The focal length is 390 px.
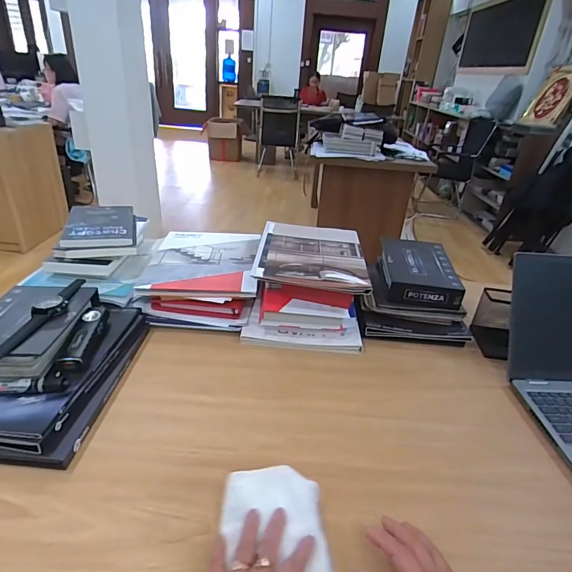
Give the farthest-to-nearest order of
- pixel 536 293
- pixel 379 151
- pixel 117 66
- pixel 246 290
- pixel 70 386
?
1. pixel 379 151
2. pixel 117 66
3. pixel 536 293
4. pixel 246 290
5. pixel 70 386

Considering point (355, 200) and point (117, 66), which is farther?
point (355, 200)

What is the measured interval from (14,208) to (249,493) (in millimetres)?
2534

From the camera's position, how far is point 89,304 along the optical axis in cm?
68.5

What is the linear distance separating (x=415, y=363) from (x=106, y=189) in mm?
1972

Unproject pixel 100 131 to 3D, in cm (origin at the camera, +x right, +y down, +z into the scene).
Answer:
(-98.1, -81.7, 205.4)

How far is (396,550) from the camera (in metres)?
0.389

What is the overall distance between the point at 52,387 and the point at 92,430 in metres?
0.079

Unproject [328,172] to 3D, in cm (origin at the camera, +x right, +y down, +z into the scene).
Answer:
(26.2, -69.9, 239.2)

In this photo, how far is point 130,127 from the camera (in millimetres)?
2032

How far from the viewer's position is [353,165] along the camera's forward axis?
2.287 meters

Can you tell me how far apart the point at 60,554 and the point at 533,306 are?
1.330m

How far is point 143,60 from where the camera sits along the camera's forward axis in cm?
200.5

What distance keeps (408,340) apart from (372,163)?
168.6 cm

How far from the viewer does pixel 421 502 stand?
0.478m

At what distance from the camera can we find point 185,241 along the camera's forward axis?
2.987 ft

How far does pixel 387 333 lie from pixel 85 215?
69.9 centimetres

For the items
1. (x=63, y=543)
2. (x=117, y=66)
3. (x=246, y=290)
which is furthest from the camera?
(x=117, y=66)

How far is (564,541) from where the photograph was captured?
18.85 inches

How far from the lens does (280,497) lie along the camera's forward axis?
1.482 ft

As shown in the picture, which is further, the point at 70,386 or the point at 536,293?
the point at 536,293

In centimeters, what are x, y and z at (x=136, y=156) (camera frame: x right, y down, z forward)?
(-79.4, -68.9, 207.1)

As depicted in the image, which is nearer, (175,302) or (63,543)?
(63,543)
